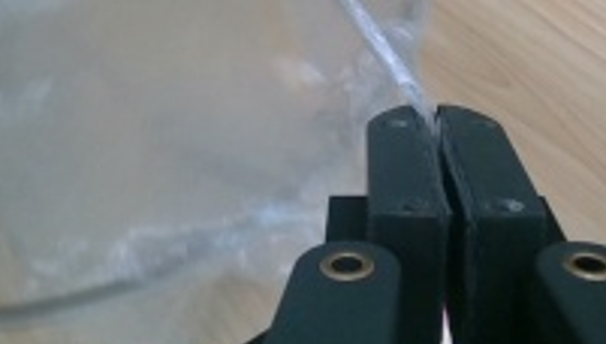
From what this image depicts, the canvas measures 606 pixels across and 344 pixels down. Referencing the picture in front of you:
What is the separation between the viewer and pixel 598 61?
32.8 cm

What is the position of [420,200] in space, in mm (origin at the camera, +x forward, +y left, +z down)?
(80, -15, 3)

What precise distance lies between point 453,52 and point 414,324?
0.952ft

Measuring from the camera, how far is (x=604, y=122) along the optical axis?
0.307 metres

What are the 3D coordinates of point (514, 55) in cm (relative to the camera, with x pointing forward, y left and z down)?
(34.0, -11.4, -6.3)

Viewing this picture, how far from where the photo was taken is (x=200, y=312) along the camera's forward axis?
28.7cm

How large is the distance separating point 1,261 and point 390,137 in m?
0.268

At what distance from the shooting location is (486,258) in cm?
7.6

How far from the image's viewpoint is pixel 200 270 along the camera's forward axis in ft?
0.966

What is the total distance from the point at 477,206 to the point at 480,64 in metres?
0.281

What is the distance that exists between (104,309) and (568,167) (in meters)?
0.217

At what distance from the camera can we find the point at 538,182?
0.966 ft

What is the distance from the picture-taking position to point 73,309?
0.301 m

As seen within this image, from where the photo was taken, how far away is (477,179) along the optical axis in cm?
8.4

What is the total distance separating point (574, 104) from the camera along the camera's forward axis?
0.316 metres

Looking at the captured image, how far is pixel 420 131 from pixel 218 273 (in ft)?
0.670

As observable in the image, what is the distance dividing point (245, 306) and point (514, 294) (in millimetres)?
217

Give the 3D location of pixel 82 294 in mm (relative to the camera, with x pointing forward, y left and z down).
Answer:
(300, 94, 52)
